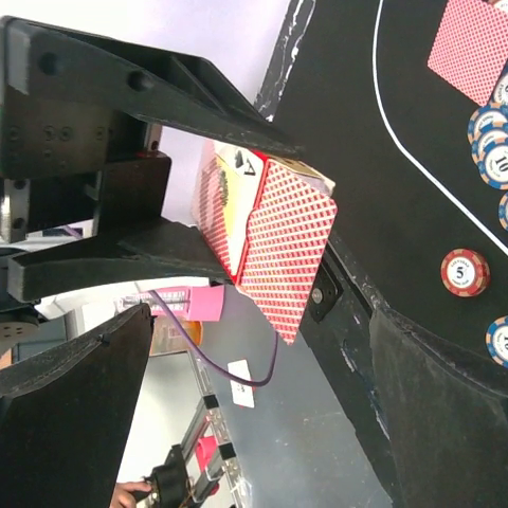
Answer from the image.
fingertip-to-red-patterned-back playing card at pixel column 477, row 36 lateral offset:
right 171 millimetres
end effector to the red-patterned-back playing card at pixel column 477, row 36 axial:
262 millimetres
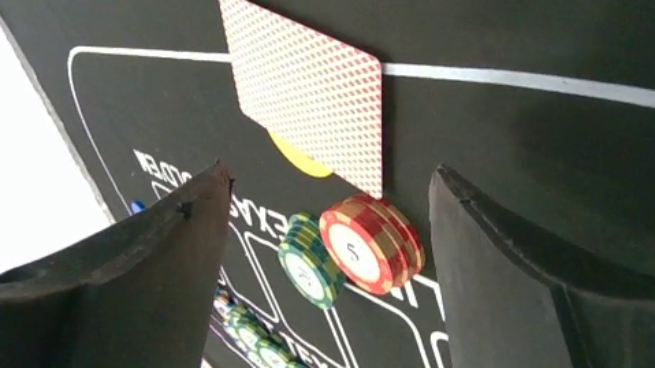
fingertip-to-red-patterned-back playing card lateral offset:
left 7 millimetres
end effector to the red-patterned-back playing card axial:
55 millimetres
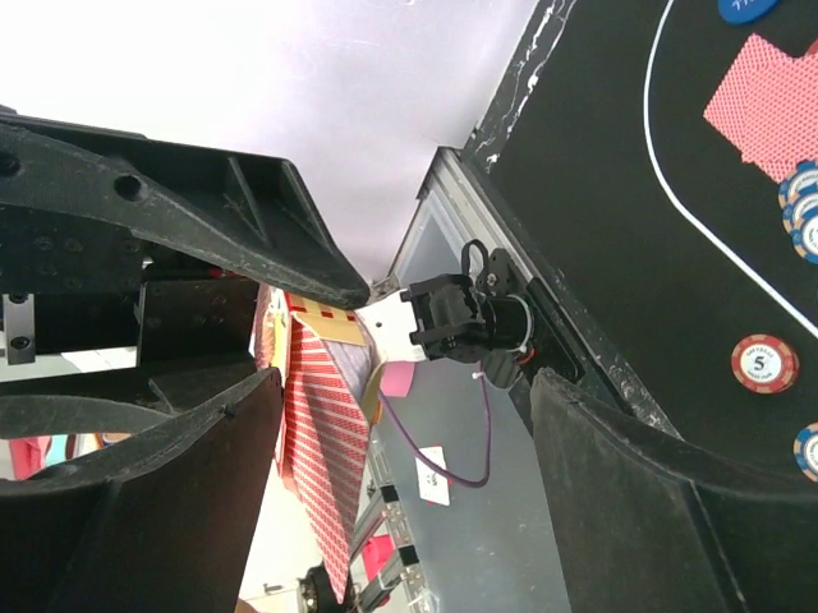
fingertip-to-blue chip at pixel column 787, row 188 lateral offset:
right 257 millimetres
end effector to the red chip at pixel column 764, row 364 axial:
113 millimetres
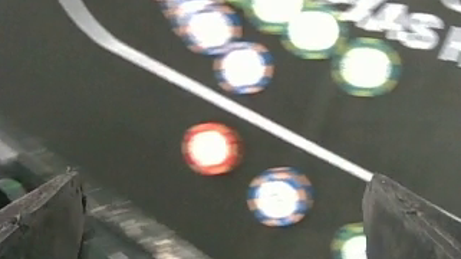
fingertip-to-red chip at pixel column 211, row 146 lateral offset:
left 10 millimetres
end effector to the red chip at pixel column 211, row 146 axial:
187 millimetres
